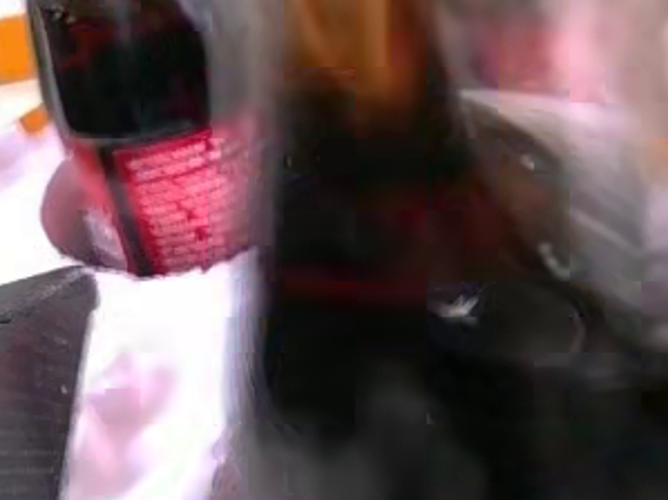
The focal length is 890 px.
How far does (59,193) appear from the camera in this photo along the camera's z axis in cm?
17.6

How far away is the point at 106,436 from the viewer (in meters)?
0.11

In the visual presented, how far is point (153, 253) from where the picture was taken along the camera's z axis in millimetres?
161

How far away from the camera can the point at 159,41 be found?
0.15 m

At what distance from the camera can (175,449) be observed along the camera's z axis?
4.44 inches

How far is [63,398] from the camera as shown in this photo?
0.280 feet

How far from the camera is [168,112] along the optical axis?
15.2 centimetres

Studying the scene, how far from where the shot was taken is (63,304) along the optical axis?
86 millimetres
